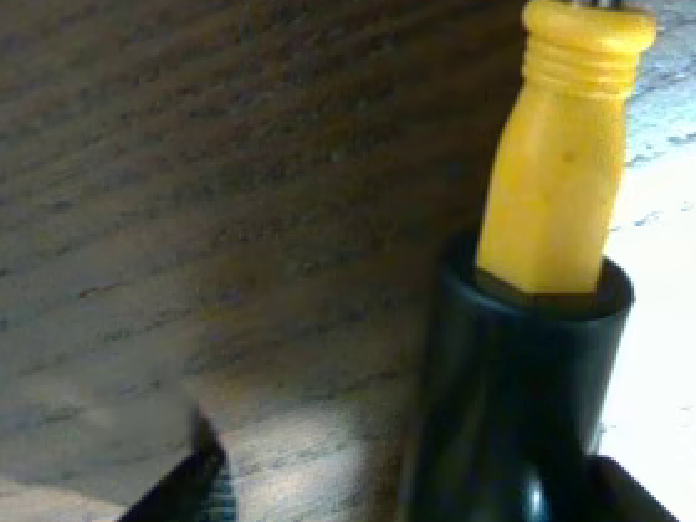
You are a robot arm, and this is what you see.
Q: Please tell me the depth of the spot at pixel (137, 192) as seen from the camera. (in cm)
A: 8.1 centimeters
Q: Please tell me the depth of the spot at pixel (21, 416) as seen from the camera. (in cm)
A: 9.5 centimeters
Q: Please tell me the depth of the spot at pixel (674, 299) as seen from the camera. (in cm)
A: 8.4 centimeters
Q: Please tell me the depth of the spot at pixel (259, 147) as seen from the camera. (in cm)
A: 7.8 centimeters
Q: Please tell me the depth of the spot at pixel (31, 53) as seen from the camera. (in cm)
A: 7.4 centimeters
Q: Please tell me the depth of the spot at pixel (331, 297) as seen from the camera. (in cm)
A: 8.5 centimeters
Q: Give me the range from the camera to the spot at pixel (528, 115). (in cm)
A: 6.5 centimeters
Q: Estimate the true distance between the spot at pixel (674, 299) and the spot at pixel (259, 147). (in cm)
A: 4.6 centimeters
